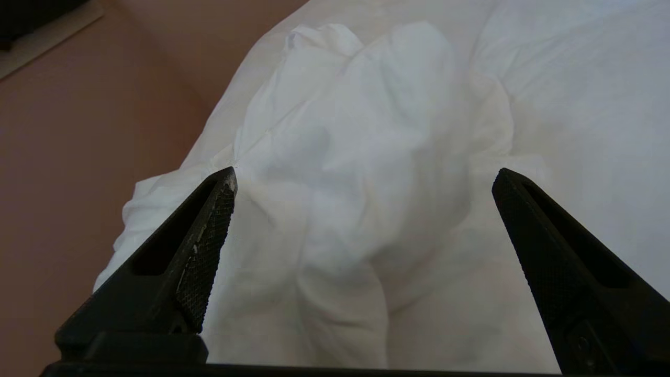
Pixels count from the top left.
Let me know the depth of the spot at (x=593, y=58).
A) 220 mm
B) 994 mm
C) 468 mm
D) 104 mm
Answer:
A
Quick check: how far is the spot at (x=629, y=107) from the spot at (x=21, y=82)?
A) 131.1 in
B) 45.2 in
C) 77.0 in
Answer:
C
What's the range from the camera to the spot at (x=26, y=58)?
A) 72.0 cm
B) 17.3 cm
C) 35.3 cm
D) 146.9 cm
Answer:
D
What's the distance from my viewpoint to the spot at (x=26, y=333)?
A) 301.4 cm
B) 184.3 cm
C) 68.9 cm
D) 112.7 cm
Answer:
D
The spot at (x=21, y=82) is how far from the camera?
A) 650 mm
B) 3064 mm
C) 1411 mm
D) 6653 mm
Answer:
C
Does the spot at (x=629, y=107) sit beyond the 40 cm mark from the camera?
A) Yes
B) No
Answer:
B
